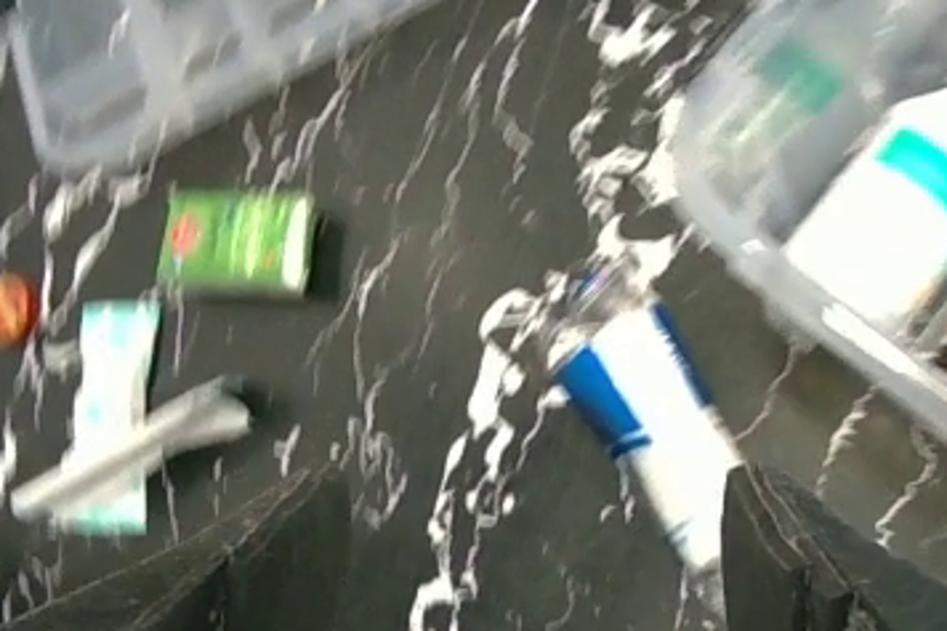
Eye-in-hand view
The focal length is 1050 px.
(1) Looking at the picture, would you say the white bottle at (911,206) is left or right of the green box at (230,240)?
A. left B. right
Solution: B.
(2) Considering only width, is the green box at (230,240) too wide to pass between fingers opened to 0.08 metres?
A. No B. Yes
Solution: A.
